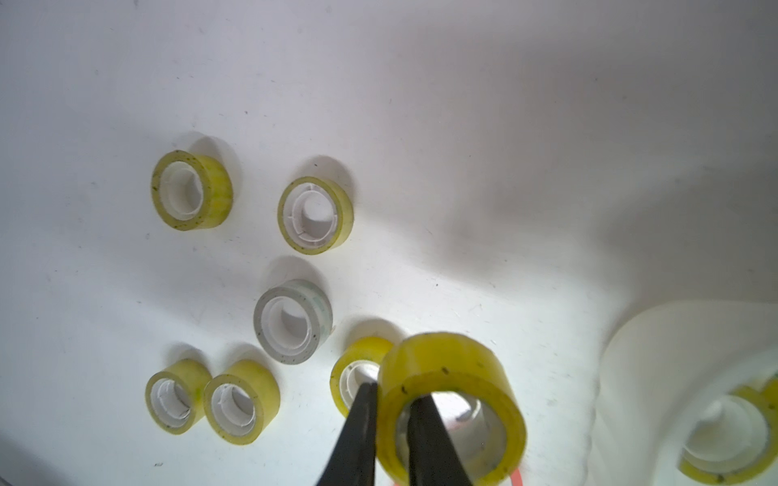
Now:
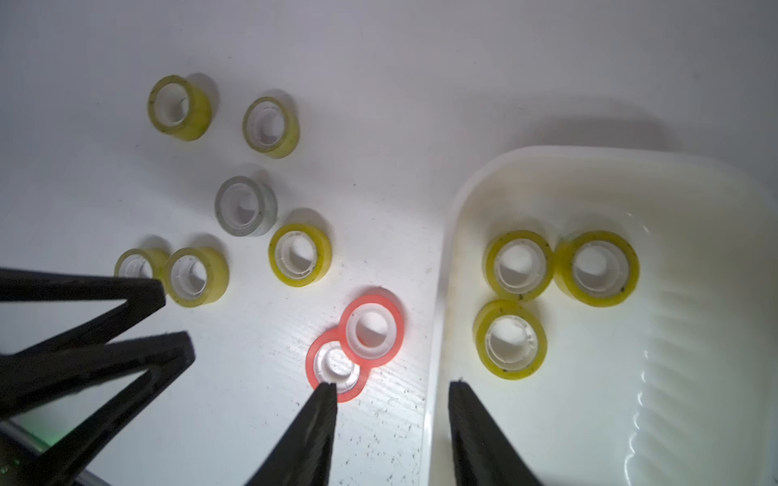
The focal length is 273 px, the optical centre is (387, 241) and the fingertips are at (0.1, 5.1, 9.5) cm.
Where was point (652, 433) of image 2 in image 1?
out of view
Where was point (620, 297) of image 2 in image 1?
out of view
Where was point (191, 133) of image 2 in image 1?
[210, 223]
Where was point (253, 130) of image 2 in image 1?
[291, 220]
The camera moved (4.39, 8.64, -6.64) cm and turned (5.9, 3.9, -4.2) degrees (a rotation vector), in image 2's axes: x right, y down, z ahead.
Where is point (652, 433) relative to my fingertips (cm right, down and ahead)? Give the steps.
In image 1: out of view, so can't triangulate
Depth by eye ≈ 18.9 cm
Right of the camera ≈ 18.4 cm
Down from the camera ≈ 12.5 cm
Offset = (right, down, depth) - fingertips = (18.4, 12.5, 18.9) - (0.1, 5.1, 9.5) = (18.3, 7.4, 9.4) cm
Between the fingers? no
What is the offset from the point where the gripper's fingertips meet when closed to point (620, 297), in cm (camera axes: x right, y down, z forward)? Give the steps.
In image 1: out of view, so can't triangulate
Depth by eye ≈ 18.2 cm
Right of the camera ≈ 15.6 cm
Down from the camera ≈ 3.5 cm
Offset = (right, down, depth) - fingertips = (15.6, 3.5, 18.2) - (0.1, 5.1, 9.5) = (15.5, -1.6, 8.7) cm
Between the fingers? no
